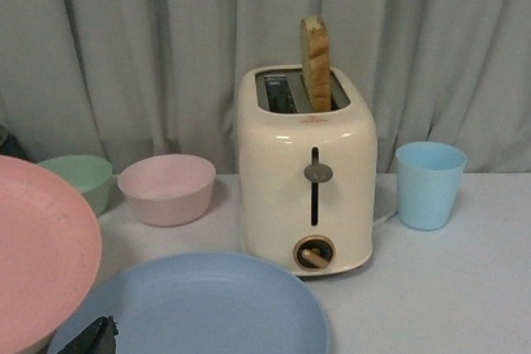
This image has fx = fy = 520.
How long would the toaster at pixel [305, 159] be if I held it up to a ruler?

around 0.182 meters

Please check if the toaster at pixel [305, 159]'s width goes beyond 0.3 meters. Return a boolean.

false

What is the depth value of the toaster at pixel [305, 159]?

around 0.447 meters

